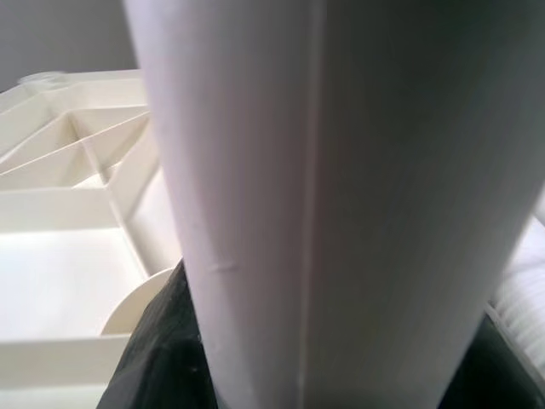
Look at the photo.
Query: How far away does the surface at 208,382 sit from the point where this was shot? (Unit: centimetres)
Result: around 6.4 centimetres
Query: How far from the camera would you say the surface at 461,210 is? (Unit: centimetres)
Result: around 5.3 centimetres
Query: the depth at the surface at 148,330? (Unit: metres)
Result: around 0.062 metres
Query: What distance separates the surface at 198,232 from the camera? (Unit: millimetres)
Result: around 60 millimetres
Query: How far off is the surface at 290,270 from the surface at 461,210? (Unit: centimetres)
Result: around 2.8 centimetres
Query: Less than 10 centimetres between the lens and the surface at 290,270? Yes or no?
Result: yes
